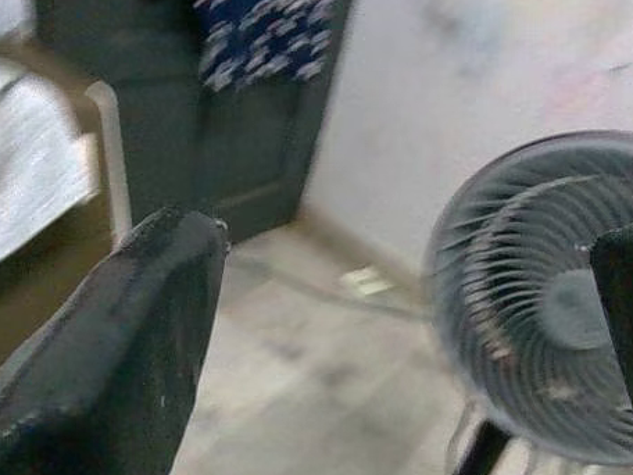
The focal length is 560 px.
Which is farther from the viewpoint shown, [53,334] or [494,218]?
[494,218]

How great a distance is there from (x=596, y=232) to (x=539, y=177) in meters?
0.061

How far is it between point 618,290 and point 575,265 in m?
0.375

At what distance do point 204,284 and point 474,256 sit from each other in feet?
1.376

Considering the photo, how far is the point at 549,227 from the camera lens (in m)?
0.440

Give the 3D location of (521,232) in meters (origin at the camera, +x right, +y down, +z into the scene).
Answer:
(0.170, -0.004, 0.453)

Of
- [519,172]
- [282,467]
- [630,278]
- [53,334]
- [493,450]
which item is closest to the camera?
[53,334]

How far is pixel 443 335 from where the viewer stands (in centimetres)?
50.3

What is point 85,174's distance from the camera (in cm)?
41.9

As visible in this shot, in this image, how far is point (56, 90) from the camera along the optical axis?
444 mm

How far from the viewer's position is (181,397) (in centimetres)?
8.3

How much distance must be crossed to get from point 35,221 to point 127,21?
70.9 cm

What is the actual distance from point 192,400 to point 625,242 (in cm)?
7.4

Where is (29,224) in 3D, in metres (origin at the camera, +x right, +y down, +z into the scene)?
(-0.188, -0.009, 0.387)

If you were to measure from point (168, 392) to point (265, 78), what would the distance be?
1161 millimetres

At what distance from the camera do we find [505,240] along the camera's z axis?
461 millimetres

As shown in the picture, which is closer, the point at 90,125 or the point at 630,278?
the point at 630,278

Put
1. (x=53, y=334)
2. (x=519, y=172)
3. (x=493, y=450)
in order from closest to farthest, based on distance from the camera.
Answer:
(x=53, y=334) < (x=519, y=172) < (x=493, y=450)

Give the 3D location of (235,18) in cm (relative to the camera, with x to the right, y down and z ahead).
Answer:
(-14.8, -40.2, 103.0)

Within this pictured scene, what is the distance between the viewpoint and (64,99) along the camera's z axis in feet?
1.451

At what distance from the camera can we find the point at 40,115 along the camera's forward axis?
0.405 m

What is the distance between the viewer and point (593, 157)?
415mm

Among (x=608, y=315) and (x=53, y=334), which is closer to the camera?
(x=53, y=334)
